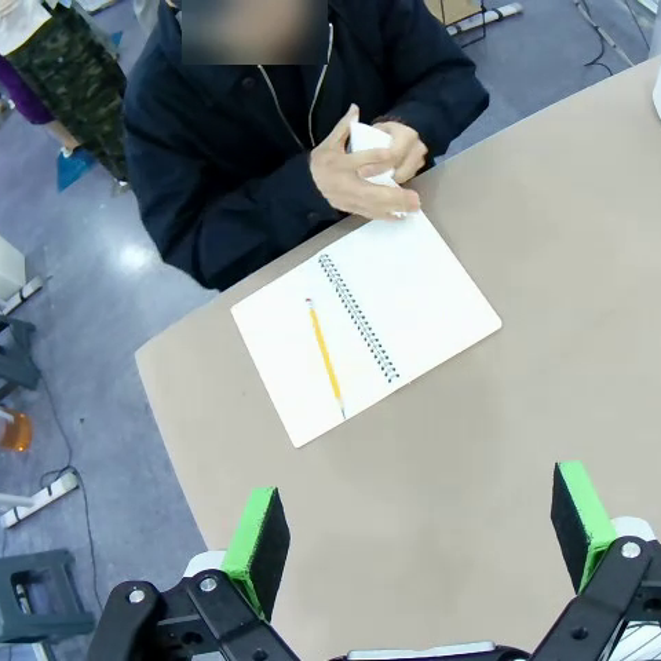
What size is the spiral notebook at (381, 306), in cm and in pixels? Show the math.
True span: about 27.9 cm
Edge pixels: (262, 379), (458, 261)
Span in pixels = sqrt((458 - 262)^2 + (379 - 261)^2) = 229 px
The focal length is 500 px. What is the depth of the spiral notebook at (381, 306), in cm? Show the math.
Distance from the camera = focal length * true span / span in pixels = 500 * 27.9 / 229 = 60.9 cm
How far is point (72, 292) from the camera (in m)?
1.848
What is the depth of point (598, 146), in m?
0.613
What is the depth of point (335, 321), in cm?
60.5
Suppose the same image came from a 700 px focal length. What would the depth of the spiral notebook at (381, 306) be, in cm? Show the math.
Distance from the camera = focal length * true span / span in pixels = 700 * 27.9 / 229 = 85.3 cm
